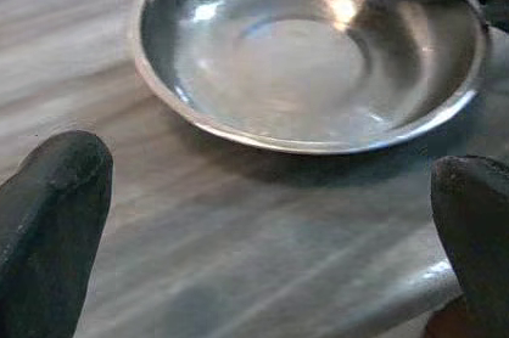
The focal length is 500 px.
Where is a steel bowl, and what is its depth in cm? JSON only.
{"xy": [261, 35], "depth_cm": 26.9}
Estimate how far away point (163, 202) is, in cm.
18.0
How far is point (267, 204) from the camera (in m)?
0.175
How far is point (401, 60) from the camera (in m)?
0.239
